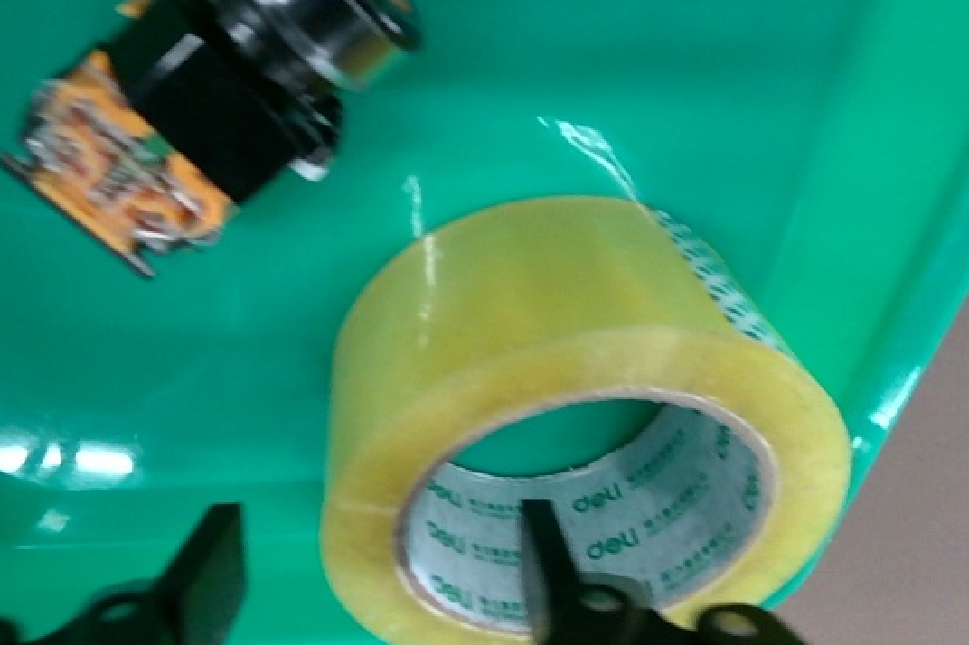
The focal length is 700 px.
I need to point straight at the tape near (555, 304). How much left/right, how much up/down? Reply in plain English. Pointing the fingers straight at the tape near (555, 304) calls for a shift of 3.4 cm to the right and 5.9 cm up.
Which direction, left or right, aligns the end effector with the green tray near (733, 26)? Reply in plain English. Aligning the TCP with the green tray near (733, 26) requires a shift to the right.
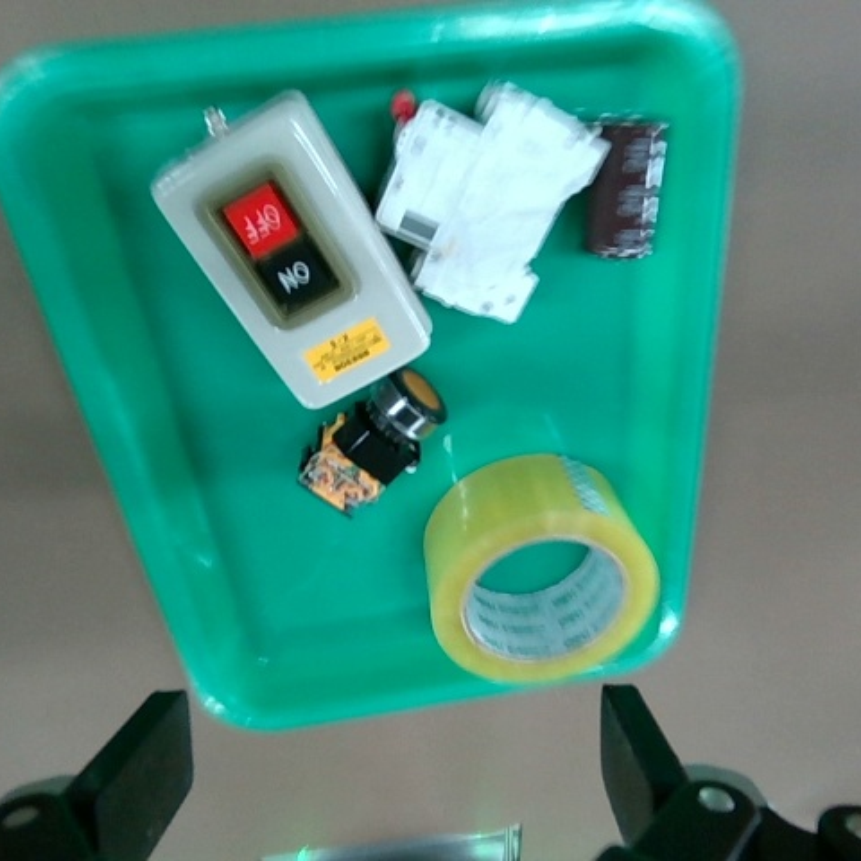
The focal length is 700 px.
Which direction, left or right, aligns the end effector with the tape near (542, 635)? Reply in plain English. Aligning the TCP with the tape near (542, 635) requires a shift to the right.
